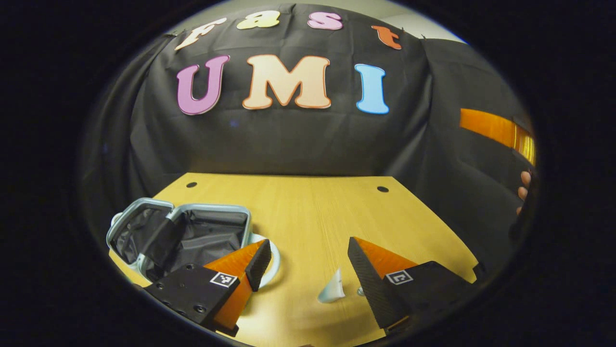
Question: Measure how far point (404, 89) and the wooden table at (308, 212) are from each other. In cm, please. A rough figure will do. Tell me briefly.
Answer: Going straight from point (404, 89) to the wooden table at (308, 212) covers 72 centimetres.

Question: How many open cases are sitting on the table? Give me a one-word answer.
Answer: One

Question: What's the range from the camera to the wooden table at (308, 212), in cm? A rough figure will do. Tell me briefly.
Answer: The wooden table at (308, 212) is at a depth of 44 centimetres.

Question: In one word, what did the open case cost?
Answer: Unknown

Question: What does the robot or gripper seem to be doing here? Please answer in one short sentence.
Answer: It seems to be reaching over a table toward a small pale item near an open case.

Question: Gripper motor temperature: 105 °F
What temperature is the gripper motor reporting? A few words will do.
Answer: It reads 105 °F

